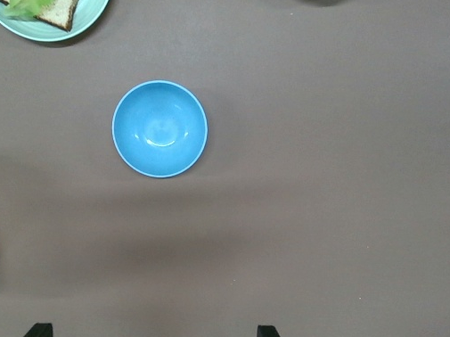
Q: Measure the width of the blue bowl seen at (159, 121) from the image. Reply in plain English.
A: The estimated width of the blue bowl seen at (159, 121) is 13.6 centimetres.
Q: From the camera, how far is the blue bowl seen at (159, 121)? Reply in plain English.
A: The z-distance from the camera to the blue bowl seen at (159, 121) is 52.5 centimetres.
